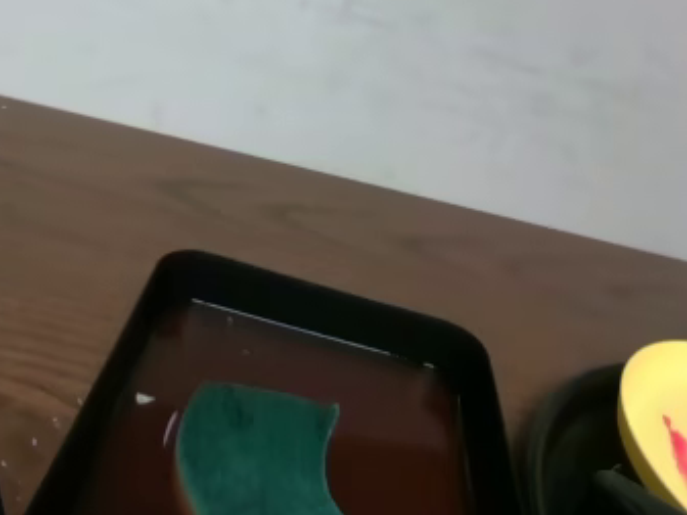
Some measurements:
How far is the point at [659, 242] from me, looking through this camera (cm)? About 69.0 cm.
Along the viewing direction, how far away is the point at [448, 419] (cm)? About 36.5 cm.
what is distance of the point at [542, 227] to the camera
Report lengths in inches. About 26.3 in.
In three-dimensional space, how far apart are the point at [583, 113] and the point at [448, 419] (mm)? About 360 mm.
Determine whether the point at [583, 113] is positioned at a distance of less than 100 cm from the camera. Yes.
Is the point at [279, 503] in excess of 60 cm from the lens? No.
